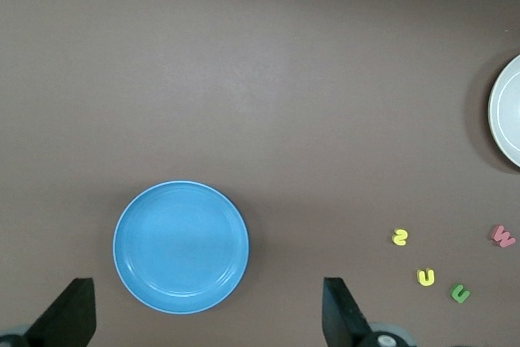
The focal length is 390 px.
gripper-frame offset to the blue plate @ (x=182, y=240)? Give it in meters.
0.070 m left, 0.127 m down, 0.411 m forward

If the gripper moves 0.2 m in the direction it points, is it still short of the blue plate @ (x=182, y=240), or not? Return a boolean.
true

